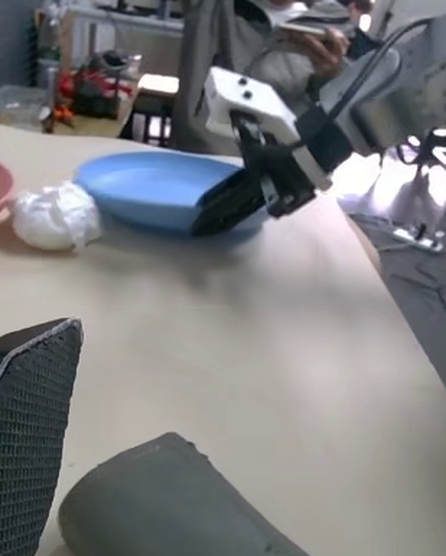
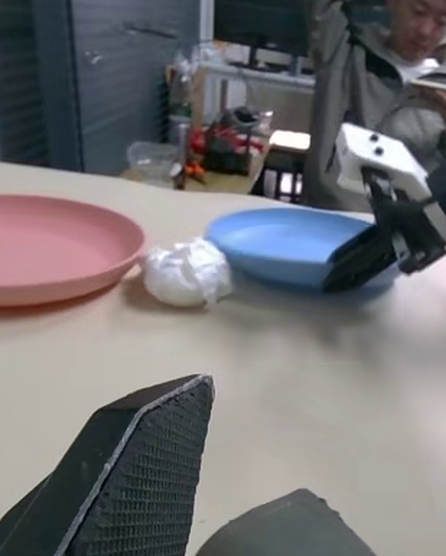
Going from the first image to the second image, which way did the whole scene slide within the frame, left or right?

right

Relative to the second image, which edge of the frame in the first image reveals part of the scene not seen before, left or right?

right

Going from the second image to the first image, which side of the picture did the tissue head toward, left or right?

left

